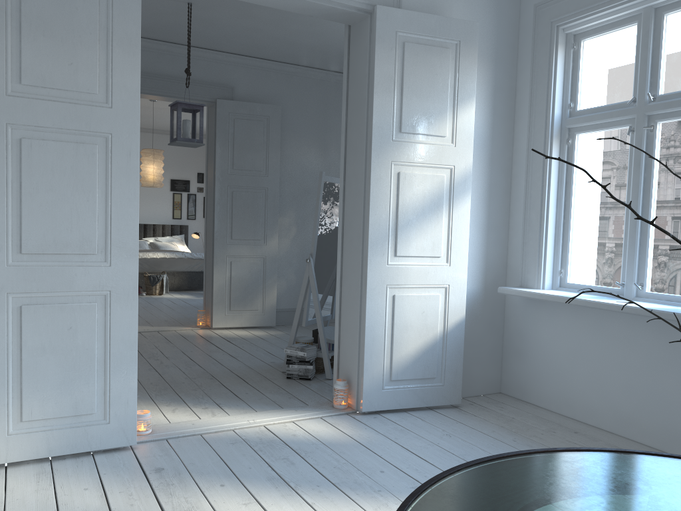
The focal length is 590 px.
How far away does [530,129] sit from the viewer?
12.3 feet

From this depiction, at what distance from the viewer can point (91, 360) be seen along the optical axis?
8.89ft

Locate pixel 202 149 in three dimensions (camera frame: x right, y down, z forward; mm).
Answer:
(-2708, -2294, 11570)

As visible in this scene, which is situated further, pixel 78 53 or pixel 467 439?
pixel 467 439

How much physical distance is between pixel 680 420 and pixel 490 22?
2585mm

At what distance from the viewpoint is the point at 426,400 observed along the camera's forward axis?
360 cm

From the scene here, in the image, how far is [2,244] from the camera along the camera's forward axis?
2505 mm

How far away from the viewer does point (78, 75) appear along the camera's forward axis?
102 inches

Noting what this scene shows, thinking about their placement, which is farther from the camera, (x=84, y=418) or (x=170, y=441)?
(x=170, y=441)

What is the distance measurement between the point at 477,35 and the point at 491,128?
60 centimetres

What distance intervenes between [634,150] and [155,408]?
307 centimetres

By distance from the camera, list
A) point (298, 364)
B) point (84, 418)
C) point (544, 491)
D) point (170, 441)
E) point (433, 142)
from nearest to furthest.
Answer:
point (544, 491), point (84, 418), point (170, 441), point (433, 142), point (298, 364)

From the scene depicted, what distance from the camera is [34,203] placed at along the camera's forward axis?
2.55 m

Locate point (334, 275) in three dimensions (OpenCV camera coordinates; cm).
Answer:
(-5, 7, 469)

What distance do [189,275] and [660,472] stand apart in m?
8.56

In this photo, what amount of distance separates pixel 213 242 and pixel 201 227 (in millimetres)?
5768

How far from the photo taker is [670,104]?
303 cm

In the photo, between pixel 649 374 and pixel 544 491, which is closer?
pixel 544 491

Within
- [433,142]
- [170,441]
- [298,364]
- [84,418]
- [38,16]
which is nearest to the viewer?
[38,16]

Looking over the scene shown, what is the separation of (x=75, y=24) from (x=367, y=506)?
238cm

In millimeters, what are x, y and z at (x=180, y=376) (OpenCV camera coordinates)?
(-1133, 783, 4177)

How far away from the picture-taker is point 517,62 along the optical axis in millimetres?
3918

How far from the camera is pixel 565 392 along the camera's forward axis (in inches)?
141
